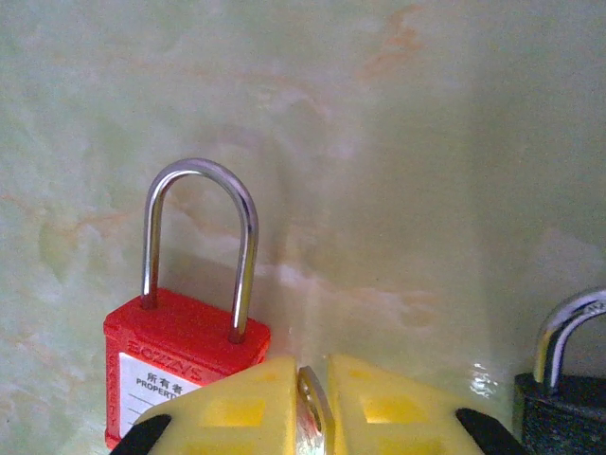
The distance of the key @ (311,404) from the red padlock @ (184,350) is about 3.6 cm.
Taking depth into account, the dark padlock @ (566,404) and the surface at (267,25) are 9.8 cm apart.
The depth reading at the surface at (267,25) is 8.0 cm.
